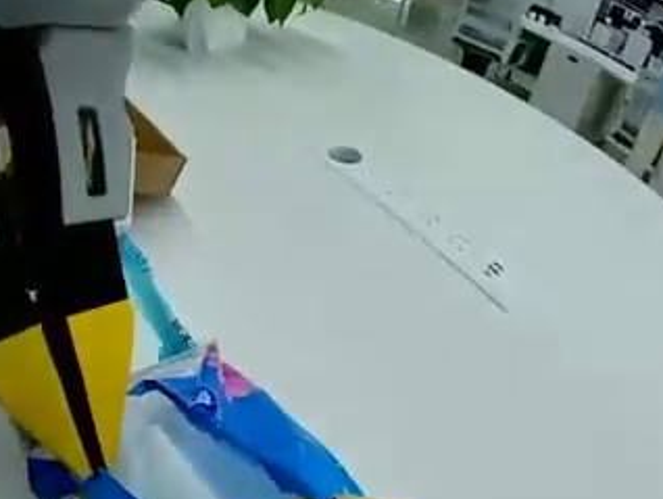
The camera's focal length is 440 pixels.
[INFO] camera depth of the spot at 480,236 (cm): 42.3
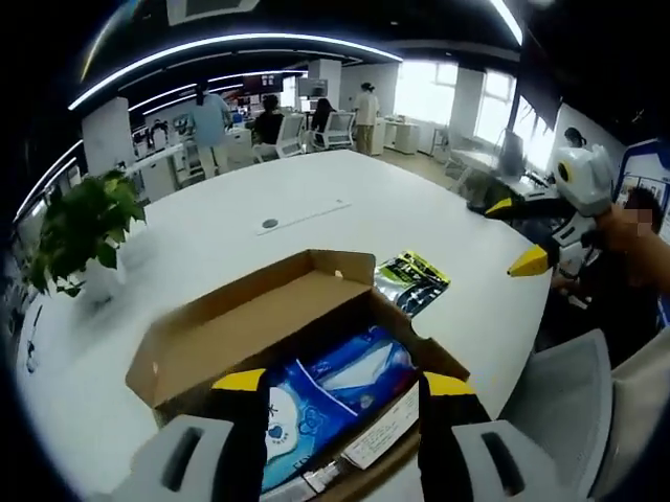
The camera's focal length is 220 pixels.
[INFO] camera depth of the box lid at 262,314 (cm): 26.6
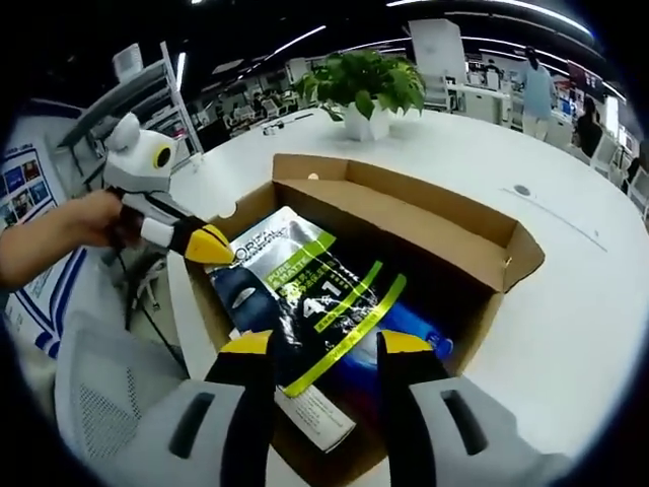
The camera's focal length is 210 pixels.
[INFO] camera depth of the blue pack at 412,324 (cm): 14.9
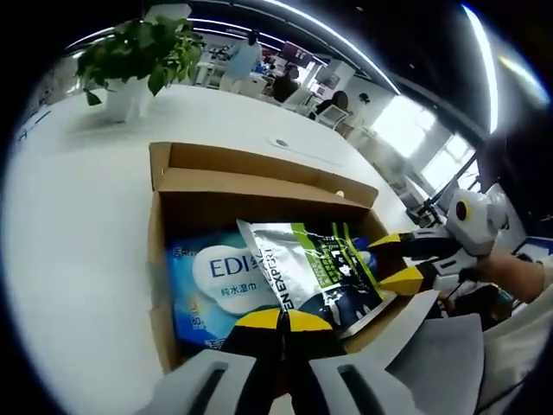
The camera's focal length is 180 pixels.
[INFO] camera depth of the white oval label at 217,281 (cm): 14.9
